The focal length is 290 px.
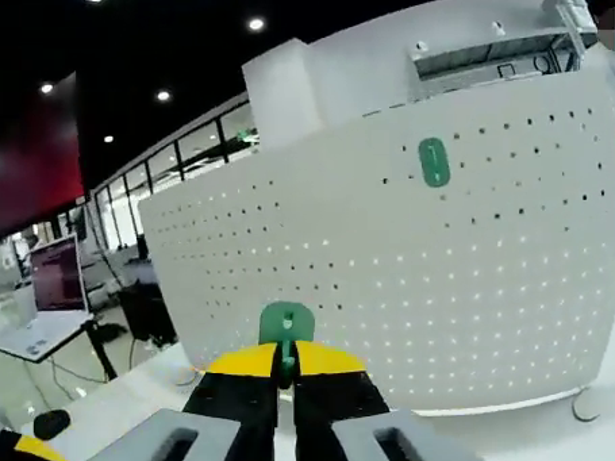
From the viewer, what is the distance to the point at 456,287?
0.843 ft

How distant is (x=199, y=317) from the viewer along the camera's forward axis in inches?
18.06

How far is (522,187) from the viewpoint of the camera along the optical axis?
0.206m

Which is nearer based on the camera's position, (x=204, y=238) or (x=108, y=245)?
(x=204, y=238)

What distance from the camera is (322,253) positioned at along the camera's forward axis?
31.7cm

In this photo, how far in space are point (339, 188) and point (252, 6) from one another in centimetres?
307.1

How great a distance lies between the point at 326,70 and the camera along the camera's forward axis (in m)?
2.607

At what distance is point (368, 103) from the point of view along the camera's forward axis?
98.61 inches

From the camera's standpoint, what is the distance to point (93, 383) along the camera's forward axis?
1621mm

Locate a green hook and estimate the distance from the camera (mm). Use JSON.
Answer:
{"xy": [285, 329], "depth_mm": 125}

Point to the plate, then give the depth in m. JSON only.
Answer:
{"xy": [389, 268], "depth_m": 0.285}

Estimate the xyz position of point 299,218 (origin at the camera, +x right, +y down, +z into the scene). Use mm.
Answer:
(-9, -13, 319)

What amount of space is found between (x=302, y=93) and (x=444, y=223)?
2.620m

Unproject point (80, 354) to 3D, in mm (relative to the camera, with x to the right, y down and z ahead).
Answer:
(-2329, 1382, 2087)

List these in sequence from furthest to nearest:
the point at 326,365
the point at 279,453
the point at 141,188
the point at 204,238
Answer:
the point at 141,188, the point at 204,238, the point at 279,453, the point at 326,365

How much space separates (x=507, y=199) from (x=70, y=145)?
32.15 inches

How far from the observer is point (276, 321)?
127 mm

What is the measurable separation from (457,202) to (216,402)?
0.249 meters

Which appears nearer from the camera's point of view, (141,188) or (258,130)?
(258,130)
